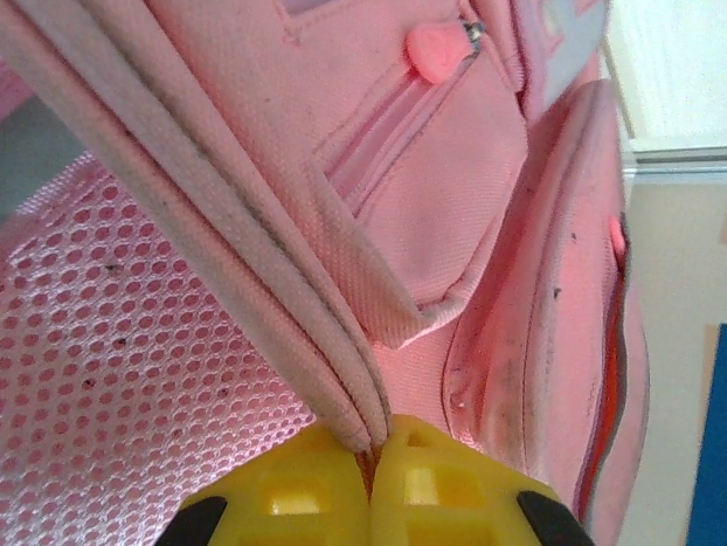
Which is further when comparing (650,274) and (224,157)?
(650,274)

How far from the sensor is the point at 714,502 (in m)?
0.567

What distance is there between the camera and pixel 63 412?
0.312ft

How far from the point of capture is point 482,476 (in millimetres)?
68

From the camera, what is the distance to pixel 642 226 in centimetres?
70.9

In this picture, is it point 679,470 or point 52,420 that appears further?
point 679,470

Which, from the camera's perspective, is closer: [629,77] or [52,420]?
[52,420]

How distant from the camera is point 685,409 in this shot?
2.003 ft

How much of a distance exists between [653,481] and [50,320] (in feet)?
2.410

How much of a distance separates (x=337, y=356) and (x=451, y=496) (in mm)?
28

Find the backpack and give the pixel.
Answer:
(283,263)

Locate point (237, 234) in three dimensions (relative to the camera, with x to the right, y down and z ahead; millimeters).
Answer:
(-19, -6, 70)

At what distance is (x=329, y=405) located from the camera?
75 millimetres

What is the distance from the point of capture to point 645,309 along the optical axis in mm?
672

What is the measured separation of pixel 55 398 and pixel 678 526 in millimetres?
735

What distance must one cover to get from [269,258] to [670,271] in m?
0.758

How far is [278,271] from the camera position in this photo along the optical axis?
72 mm

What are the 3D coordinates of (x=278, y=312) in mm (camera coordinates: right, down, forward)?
(-13, 6, 73)
